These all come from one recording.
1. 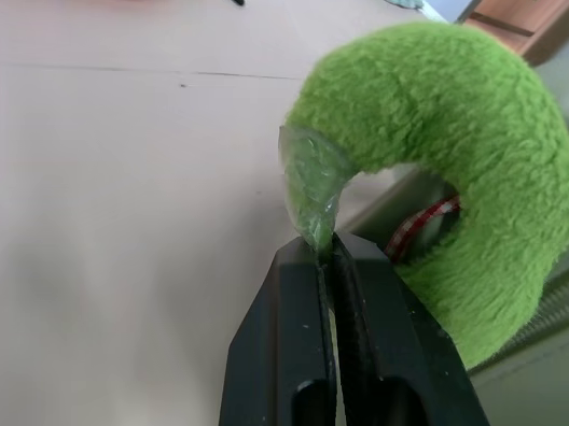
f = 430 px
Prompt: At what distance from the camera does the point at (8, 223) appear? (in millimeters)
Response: 152 millimeters

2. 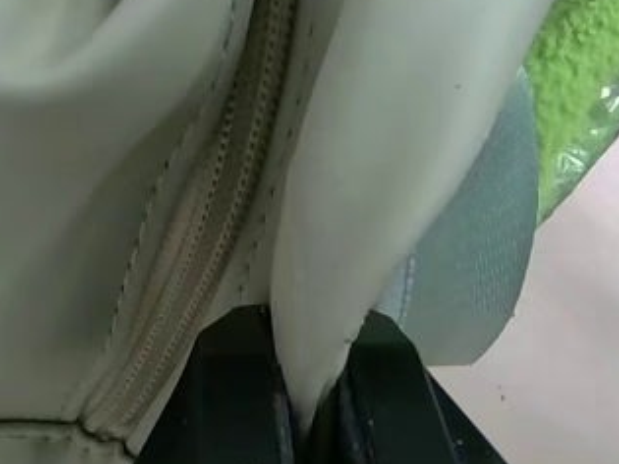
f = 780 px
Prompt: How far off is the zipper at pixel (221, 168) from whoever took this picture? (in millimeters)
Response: 93 millimeters

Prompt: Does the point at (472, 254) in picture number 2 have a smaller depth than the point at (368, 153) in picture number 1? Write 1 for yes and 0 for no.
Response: 0

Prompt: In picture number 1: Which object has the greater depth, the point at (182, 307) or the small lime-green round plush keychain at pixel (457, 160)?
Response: the point at (182, 307)

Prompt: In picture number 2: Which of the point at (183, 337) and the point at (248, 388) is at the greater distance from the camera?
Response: the point at (183, 337)

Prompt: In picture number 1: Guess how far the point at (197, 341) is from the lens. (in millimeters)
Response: 159 millimeters

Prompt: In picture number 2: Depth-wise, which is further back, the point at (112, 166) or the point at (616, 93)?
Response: the point at (616, 93)

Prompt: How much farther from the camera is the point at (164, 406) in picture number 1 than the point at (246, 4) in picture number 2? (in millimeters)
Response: 54 millimeters

